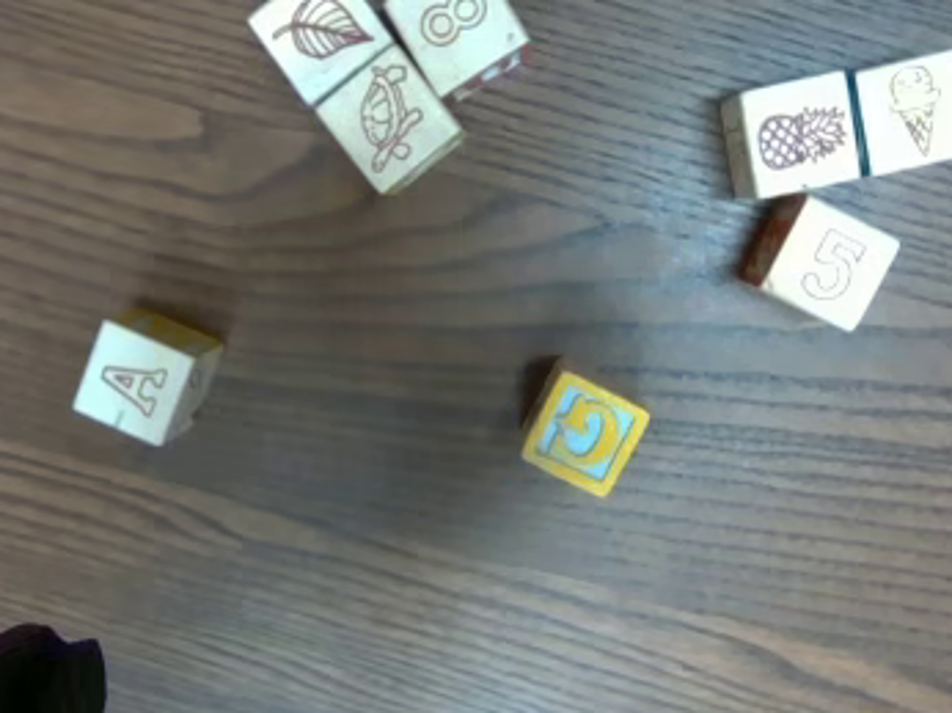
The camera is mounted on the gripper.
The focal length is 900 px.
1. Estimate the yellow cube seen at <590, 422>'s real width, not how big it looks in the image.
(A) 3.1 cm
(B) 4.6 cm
A
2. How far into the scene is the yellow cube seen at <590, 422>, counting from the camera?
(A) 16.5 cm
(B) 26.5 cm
B
